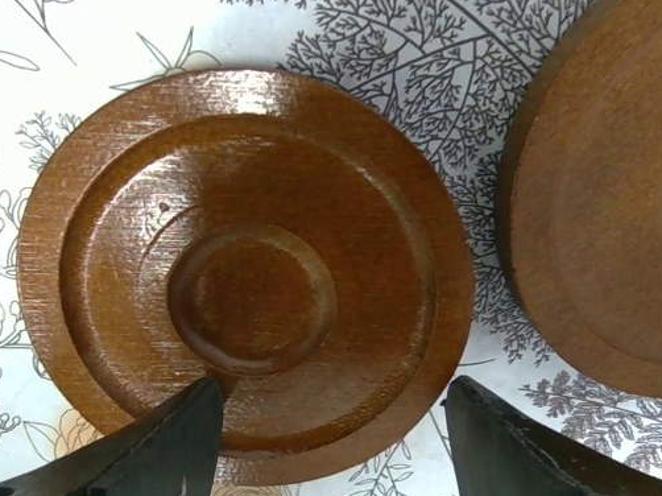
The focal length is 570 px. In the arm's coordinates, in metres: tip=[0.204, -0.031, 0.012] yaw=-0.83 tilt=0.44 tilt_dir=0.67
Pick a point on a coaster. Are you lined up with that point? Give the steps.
Coaster: pixel (243, 256)
Spot straight below the gripper: (333, 387)
Error right in the picture: about -0.021 m
Error up in the picture: about 0.035 m
Picture right, in the arm's axes = (cos(yaw), sin(yaw)) = (cos(-0.83), sin(-0.83)) = (0.675, -0.738)
Picture up, in the arm's axes = (-sin(yaw), cos(yaw)) = (0.738, 0.675)
Move = error right * picture right + error up * picture up = -0.021 * (0.675, -0.738) + 0.035 * (0.738, 0.675) = (0.012, 0.039) m
New position = tip + move = (0.204, -0.031) + (0.012, 0.039) = (0.216, 0.008) m
Length of the move = sqrt(0.012^2 + 0.039^2) = 0.041 m
Lined up (within 0.02 m)? 0.041 >= 0.02, so no
